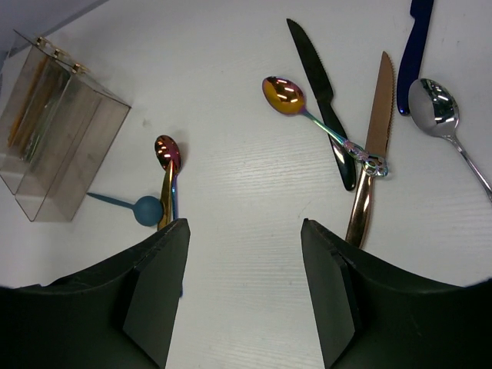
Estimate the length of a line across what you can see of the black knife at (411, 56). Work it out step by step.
Physical size ~ 1.6 cm
Edge pixels: (403, 55), (421, 58)
Apparent size = sqrt((421 - 403)**2 + (58 - 55)**2) = 18 px
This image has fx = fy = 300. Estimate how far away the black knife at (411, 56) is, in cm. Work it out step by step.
Depth = focal length * physical size / apparent size = 300 * 1.6 / 18 = 26.7 cm
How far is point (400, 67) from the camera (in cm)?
28.3
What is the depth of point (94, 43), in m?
0.548
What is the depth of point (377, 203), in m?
0.279
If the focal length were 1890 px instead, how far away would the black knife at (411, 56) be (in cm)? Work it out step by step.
Depth = focal length * physical size / apparent size = 1890 * 1.6 / 18 = 168.0 cm
